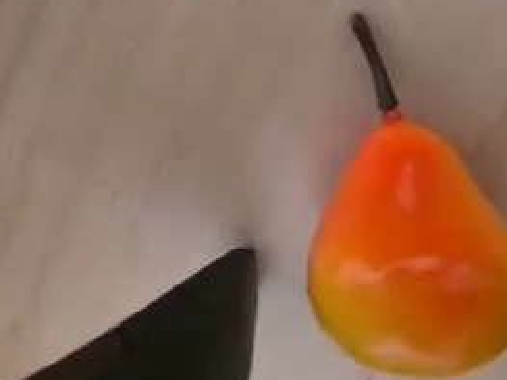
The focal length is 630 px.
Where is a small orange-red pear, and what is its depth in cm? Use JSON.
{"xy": [419, 255], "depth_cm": 7.7}
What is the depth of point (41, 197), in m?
0.100
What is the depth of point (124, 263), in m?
0.106
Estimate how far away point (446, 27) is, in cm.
9.0
